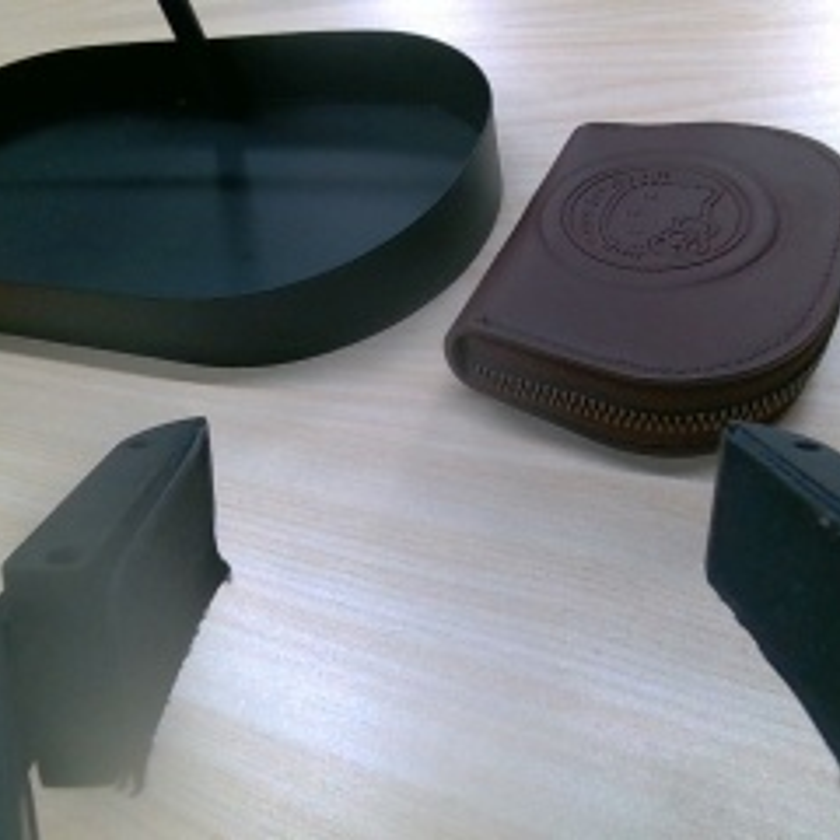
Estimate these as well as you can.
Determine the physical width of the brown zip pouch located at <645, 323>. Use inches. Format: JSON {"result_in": 3.3}
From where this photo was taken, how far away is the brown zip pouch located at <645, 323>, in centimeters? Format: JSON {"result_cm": 17.7}
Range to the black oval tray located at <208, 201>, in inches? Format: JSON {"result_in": 11.8}
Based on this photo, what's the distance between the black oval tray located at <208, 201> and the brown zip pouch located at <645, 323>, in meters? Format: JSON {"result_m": 0.192}
